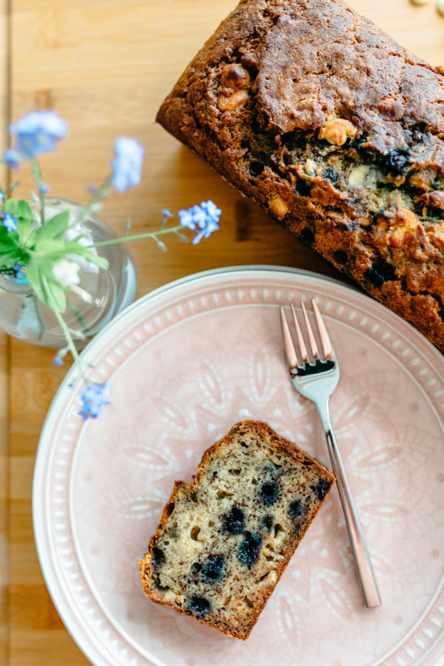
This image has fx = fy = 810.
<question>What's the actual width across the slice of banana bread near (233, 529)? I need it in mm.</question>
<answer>67</answer>
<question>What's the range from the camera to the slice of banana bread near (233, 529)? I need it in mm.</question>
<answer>403</answer>
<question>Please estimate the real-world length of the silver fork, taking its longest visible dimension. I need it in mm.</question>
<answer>157</answer>
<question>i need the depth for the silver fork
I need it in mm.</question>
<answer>414</answer>
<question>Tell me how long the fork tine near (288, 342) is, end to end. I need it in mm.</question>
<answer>32</answer>
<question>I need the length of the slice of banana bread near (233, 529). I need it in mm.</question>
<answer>100</answer>
